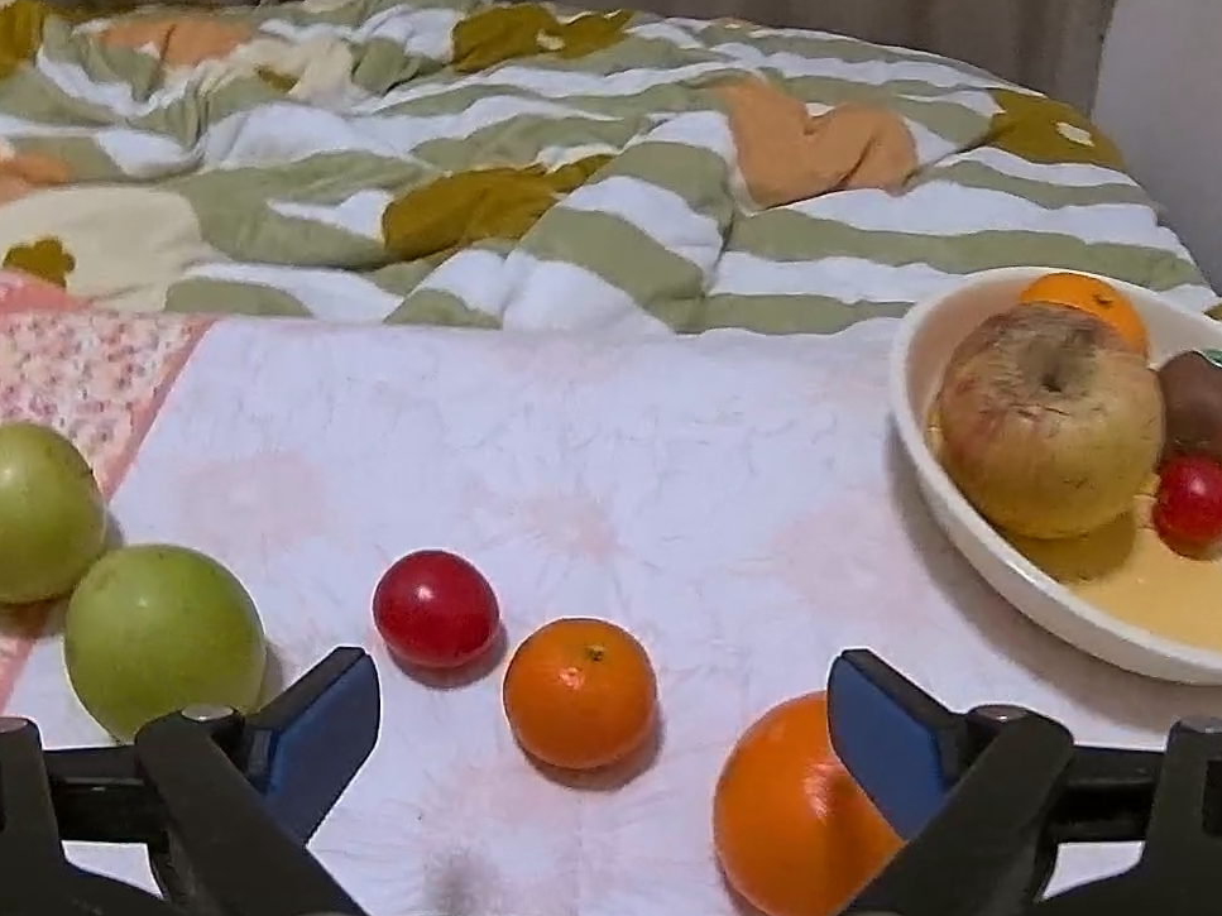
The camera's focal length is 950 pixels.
Which of the bedspread near (397, 145) or the small red tomato near (432, 602) is the shorter distance from the camera?

the small red tomato

Not the length, the width: how wide is the small red tomato near (432, 602)? Spell it out.

thirty-one millimetres

